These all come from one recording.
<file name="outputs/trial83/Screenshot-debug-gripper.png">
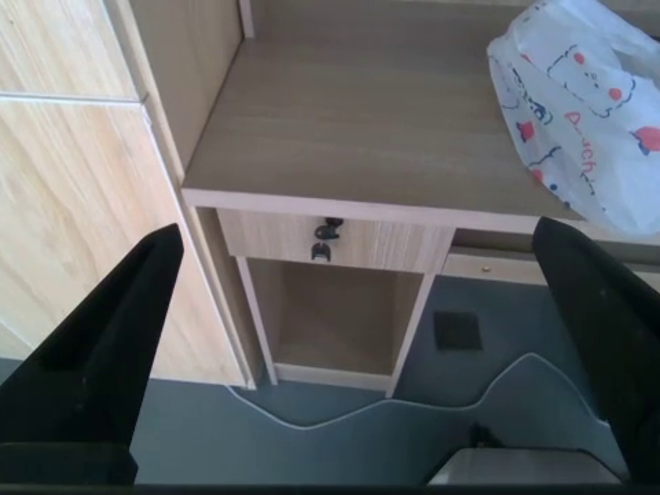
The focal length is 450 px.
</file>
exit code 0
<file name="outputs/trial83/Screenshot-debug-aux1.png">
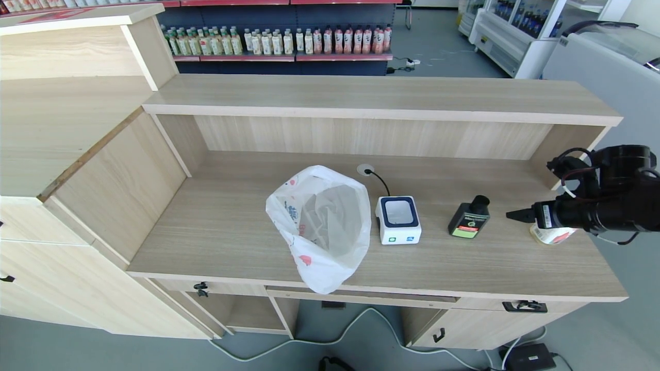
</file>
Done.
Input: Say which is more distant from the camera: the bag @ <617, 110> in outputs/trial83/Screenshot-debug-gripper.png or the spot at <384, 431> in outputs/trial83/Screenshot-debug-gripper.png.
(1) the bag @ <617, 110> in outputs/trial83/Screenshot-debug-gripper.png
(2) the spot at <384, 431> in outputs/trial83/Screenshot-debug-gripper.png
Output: (2) the spot at <384, 431> in outputs/trial83/Screenshot-debug-gripper.png
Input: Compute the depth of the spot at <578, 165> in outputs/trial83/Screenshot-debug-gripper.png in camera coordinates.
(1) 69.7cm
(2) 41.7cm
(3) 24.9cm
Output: (2) 41.7cm
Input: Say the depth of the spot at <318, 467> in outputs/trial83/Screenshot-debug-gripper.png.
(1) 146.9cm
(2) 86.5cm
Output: (2) 86.5cm
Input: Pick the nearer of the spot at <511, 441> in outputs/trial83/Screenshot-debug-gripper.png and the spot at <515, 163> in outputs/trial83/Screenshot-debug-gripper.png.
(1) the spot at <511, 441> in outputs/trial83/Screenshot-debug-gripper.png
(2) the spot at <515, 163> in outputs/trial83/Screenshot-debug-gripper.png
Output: (2) the spot at <515, 163> in outputs/trial83/Screenshot-debug-gripper.png
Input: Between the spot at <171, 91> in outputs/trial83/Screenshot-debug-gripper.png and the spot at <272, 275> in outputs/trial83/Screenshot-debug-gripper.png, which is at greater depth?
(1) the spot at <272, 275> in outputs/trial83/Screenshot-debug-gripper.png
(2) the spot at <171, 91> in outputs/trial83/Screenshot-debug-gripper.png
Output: (1) the spot at <272, 275> in outputs/trial83/Screenshot-debug-gripper.png
